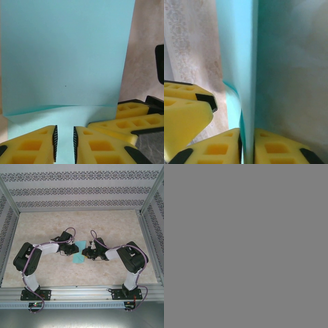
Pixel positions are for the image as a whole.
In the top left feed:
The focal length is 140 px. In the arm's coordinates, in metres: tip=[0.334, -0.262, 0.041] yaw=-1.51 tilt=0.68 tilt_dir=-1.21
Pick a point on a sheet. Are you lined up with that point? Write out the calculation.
Sheet: at (67, 61)
Where the gripper would land if lowered straight down: (47, 117)
Gap right in the image ≈ 0.020 m
Gap up in the image ≈ 0.046 m
Image right, in the arm's axes = (cos(yaw), sin(yaw)) = (cos(-1.51), sin(-1.51)) = (0.061, -0.998)
Image up, in the arm's axes = (-sin(yaw), cos(yaw)) = (0.998, 0.061)
Move = gap right × image right + gap up × image up = 0.020 × (0.061, -0.998) + 0.046 × (0.998, 0.061) = (0.047, -0.017) m
Target = tip + move = (0.334, -0.262) + (0.047, -0.017) = (0.381, -0.279) m
Length of the move = √(0.047² + (-0.017)²) = 0.050 m
Lined up (within 0.02 m)? 0.050 ≥ 0.02, so no
